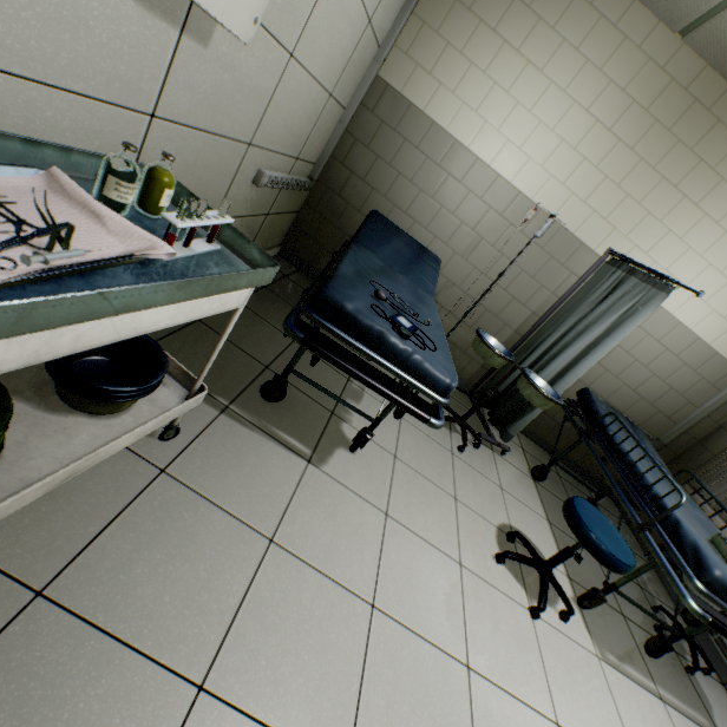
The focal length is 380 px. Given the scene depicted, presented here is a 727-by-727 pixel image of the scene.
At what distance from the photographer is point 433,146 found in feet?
11.1

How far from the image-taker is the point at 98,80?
114 cm

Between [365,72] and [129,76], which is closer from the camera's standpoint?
[129,76]

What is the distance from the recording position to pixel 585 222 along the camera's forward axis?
11.2 ft

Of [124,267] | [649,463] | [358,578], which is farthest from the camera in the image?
[649,463]

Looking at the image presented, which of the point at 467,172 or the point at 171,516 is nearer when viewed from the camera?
the point at 171,516

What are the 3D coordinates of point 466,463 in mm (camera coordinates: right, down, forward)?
(816, 785, 2985)

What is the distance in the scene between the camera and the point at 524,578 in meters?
2.30

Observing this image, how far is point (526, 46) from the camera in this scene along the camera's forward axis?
9.86ft

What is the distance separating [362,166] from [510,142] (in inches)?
52.0

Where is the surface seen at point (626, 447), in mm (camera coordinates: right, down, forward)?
(1960, 627, 2812)

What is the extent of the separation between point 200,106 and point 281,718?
2225 millimetres

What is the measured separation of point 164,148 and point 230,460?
135 cm

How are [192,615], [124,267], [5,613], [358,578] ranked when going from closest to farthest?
[124,267]
[5,613]
[192,615]
[358,578]

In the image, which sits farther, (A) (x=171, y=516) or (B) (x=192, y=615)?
(A) (x=171, y=516)

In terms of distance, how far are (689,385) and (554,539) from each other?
2367mm

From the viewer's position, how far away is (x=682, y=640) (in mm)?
2905

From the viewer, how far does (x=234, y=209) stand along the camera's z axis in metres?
2.49

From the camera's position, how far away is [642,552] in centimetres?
377

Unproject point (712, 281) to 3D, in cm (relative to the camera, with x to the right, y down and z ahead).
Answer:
(319, -75, 343)

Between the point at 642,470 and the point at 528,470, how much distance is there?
1149 mm

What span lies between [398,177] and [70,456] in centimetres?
339

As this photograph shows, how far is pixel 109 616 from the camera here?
105 centimetres
